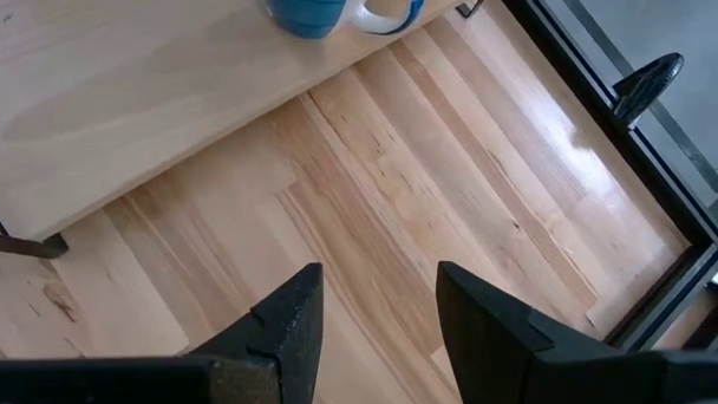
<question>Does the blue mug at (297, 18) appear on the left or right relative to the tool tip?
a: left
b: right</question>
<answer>a</answer>
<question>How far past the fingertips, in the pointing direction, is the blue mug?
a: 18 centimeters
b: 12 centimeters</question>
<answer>a</answer>
